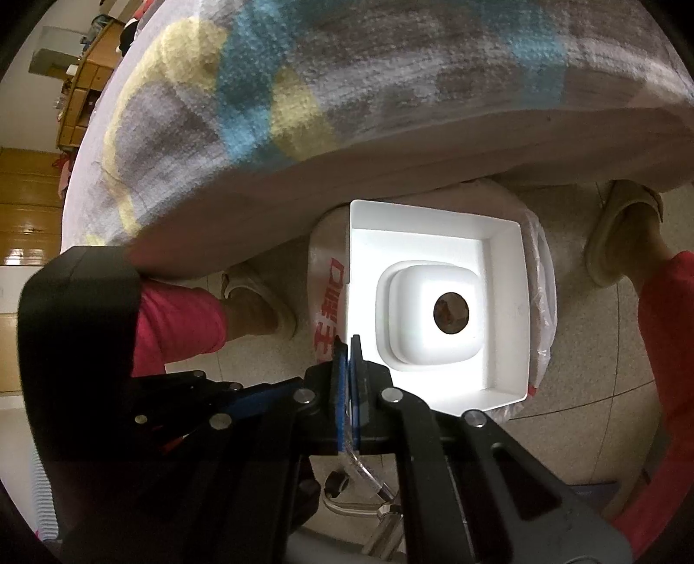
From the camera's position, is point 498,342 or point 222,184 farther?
point 498,342

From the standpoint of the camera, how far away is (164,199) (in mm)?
74

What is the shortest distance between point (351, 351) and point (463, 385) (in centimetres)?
9.4

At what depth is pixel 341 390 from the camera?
0.09m

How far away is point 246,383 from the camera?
647 mm

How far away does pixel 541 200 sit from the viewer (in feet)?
1.11

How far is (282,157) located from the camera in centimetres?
6.9

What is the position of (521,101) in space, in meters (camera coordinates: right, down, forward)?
(0.045, -0.046, 0.047)

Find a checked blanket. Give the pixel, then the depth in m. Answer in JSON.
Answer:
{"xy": [303, 87], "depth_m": 0.048}

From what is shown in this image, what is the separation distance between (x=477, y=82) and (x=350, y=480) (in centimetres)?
67.9

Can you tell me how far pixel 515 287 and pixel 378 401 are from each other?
0.411 ft

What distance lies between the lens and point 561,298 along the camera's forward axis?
32.8 cm

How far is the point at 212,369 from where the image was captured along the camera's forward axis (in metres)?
0.72

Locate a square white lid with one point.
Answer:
(437,313)

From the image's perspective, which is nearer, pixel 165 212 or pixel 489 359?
pixel 165 212

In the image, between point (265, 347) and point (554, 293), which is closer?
point (554, 293)

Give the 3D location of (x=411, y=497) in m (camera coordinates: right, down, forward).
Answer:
(0.013, 0.046, 0.041)

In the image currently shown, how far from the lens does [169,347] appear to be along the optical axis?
25.6 centimetres

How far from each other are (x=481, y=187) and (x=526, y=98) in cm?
16.2
